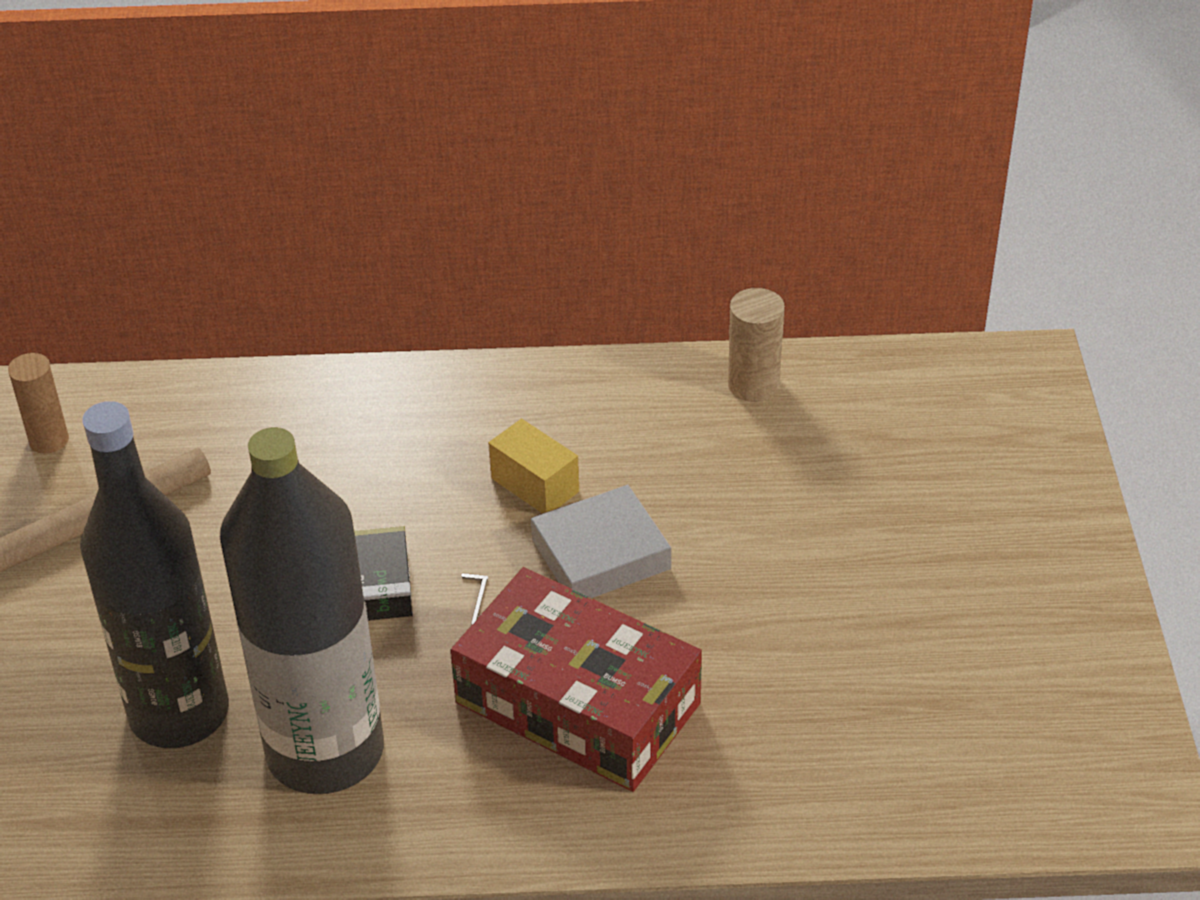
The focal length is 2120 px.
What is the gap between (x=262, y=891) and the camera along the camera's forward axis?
147.2cm

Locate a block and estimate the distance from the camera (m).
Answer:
(534,466), 1.707 m

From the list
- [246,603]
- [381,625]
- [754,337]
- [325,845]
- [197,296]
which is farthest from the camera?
[197,296]

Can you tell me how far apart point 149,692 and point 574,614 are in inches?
12.26

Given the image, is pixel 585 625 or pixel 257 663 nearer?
pixel 257 663

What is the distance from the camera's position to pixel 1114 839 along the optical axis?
149.1 cm

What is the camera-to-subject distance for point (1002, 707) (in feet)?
5.172

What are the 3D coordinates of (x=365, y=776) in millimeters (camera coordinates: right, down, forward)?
(-170, 237, 1539)

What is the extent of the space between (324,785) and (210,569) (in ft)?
0.813

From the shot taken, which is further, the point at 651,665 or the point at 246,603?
the point at 651,665

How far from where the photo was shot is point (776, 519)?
1718mm

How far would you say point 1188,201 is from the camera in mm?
3335

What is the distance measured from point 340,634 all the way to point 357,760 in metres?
0.136

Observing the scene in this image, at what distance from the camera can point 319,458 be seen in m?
1.777

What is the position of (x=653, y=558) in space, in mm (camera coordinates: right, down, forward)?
(42, 85, 1662)

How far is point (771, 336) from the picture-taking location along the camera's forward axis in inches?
69.64

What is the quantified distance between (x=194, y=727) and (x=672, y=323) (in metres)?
0.915

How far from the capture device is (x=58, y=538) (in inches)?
66.77

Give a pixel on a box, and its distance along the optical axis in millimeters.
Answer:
(577, 677), 1522 millimeters
